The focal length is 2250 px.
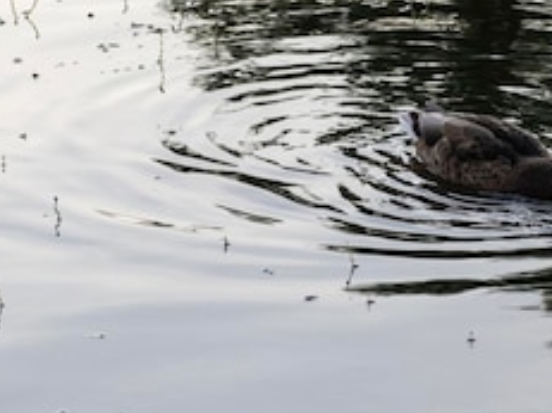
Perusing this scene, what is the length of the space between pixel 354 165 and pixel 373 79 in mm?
1617

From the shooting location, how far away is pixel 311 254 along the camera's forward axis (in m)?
12.4

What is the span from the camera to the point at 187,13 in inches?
671

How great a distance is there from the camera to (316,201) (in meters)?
13.1

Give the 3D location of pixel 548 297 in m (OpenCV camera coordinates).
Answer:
(1.42, 0.47, 11.67)

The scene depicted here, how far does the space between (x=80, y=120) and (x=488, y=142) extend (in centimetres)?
319

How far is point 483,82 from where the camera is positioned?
1512cm

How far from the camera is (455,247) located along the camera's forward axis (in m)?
12.5

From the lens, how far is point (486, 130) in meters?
13.0

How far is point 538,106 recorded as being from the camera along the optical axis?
578 inches

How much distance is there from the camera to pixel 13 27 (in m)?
17.2

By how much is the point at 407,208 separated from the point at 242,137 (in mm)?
1640

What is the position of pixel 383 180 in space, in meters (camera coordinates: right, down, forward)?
(0.64, -0.16, 13.40)

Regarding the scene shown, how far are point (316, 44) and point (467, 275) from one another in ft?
14.2

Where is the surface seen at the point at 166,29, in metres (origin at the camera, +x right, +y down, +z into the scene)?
(-0.81, -1.31, 16.69)

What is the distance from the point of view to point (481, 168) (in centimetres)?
1292
